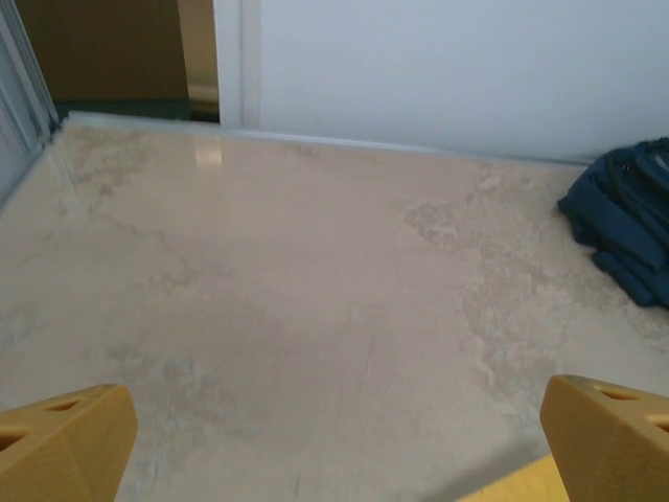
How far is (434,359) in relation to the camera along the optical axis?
37.3cm

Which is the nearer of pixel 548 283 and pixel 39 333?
pixel 39 333

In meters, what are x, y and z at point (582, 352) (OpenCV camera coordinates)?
(0.248, 0.100, 0.400)

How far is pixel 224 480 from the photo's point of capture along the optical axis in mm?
286

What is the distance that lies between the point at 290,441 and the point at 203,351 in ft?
0.345

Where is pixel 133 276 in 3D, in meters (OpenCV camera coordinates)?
(-0.187, 0.024, 0.385)

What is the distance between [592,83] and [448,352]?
52.1cm

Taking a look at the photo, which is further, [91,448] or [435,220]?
[435,220]

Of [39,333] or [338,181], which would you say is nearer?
[39,333]

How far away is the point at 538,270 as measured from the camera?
1.550ft

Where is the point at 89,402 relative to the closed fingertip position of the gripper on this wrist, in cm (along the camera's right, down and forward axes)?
(-5.0, -0.5, -1.3)

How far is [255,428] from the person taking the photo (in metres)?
0.312

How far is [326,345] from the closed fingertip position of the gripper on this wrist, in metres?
0.280

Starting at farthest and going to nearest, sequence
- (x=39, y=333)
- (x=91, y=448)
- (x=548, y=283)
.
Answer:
(x=548, y=283), (x=39, y=333), (x=91, y=448)

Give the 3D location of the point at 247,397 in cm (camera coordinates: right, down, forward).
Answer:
(-6.7, 11.7, 32.7)

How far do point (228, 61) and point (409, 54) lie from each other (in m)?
0.259

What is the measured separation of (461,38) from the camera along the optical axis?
569mm

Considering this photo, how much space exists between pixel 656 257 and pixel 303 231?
39.0cm

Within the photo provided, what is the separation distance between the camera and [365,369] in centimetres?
35.7

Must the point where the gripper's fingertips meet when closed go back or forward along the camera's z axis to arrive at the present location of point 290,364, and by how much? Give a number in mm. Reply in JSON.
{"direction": "forward", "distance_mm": 259}

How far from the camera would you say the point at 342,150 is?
58.2 cm

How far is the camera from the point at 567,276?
0.470 m

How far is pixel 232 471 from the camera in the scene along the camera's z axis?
0.953 ft

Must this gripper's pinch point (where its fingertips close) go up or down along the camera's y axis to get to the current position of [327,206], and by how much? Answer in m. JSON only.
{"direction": "up", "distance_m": 0.088}

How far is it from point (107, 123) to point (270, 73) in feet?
0.768

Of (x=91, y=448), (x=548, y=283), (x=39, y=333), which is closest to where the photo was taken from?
(x=91, y=448)

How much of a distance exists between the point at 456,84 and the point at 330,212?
12.18 inches
